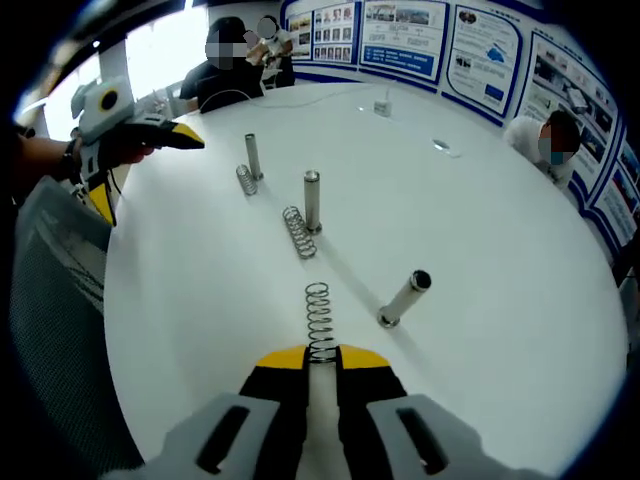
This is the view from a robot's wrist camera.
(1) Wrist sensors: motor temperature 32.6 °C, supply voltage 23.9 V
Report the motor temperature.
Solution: The motor temperature is 32.6 °C.
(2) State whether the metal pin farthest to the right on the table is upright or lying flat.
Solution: standing upright
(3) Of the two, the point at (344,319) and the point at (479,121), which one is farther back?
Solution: the point at (479,121)
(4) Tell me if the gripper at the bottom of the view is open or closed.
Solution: nearly closed
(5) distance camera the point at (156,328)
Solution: 0.12 meters
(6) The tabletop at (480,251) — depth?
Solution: 0.18 meters
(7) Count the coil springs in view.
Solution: There are three coil springs.
